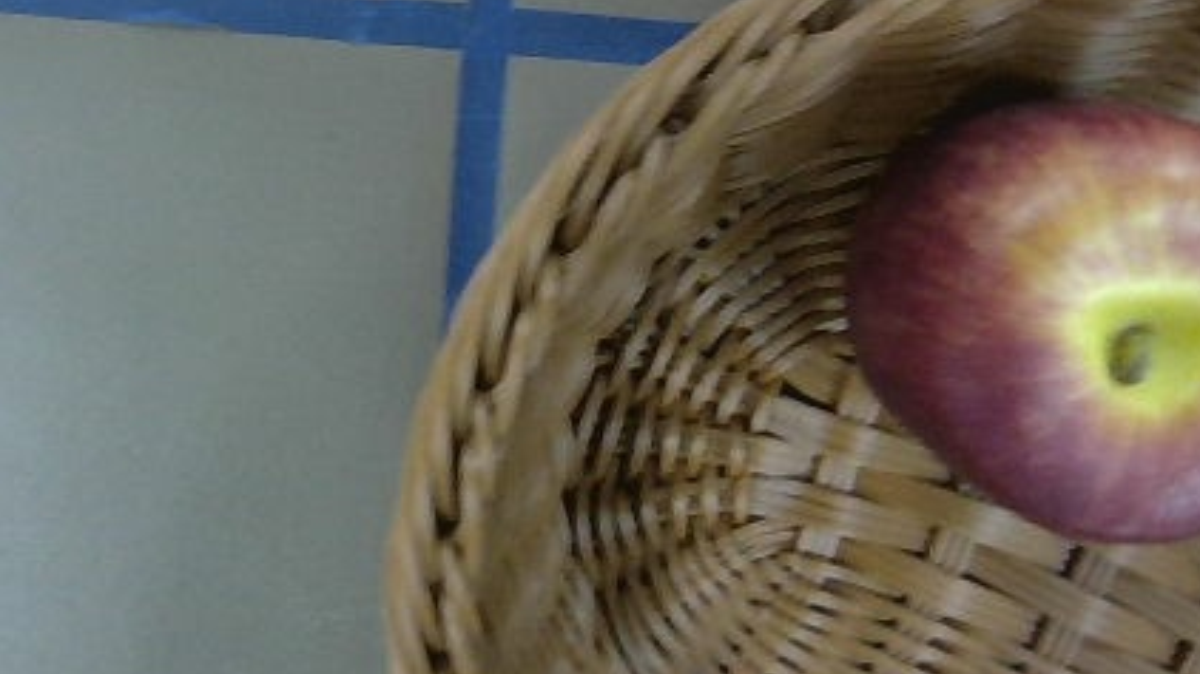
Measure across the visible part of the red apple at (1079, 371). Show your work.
Physical span ~ 7.1 cm
Edges: (1079, 103), (1079, 536)
Apparent span = 536 - 103 = 433 px
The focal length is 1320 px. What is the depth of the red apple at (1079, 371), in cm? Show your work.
Distance from the camera = focal length * physical span / apparent span = 1320 * 7.1 / 433 = 21.6 cm
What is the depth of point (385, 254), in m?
0.286
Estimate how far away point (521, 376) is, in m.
0.219
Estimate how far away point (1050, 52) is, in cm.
24.0
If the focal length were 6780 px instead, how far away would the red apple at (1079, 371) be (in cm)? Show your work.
Distance from the camera = focal length * physical span / apparent span = 6780 * 7.1 / 433 = 111.2 cm
